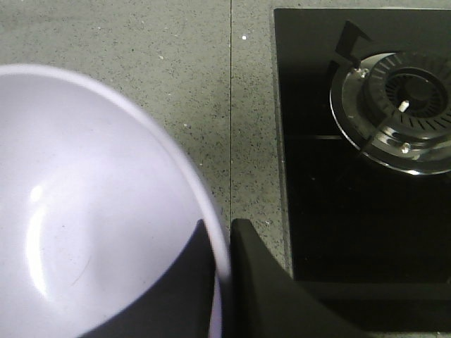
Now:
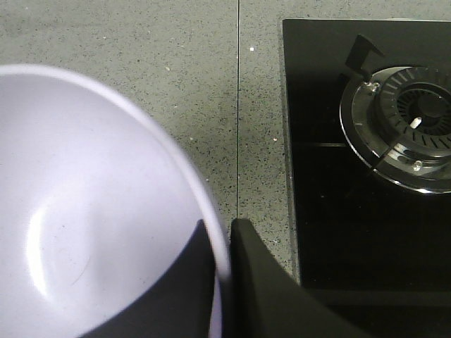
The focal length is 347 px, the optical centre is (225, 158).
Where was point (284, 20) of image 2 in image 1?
[275, 10]
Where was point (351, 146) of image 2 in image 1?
[341, 130]
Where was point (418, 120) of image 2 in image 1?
[406, 104]
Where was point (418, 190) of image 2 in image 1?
[407, 171]
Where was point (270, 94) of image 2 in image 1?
[263, 81]
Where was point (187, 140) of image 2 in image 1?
[181, 126]
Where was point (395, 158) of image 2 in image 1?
[384, 141]
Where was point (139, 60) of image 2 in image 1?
[133, 50]
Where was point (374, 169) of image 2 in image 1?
[363, 152]
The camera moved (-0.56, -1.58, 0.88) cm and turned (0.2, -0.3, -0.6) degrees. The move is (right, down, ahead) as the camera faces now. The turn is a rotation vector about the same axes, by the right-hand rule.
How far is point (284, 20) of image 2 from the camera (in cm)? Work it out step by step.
Same point in image 1: (275, 10)
Lens distortion: small
Corrected for the turn = (275, 10) rotated by (-0.2, 0.3, 0.6) degrees = (278, 12)
Shift in y = 12 - 20 = -8 px, too small to triangulate
Depth by eye ≈ 49.5 cm
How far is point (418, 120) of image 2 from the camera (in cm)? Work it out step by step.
Same point in image 1: (406, 104)
Lens distortion: small
Corrected for the turn = (406, 104) rotated by (-0.2, 0.3, 0.6) degrees = (409, 107)
Shift in y = 107 - 120 = -13 px
Pixels from centre = 107 - 158 = -51 px
Depth = (focal length × move down - pixels from centre × move ahead) / shift = (347 × (-1.58) - (-51) × 0.88) / (-13) = (-548.26 - (-44.88)) / (-13) = -503.38 / (-13) = 38.7 cm
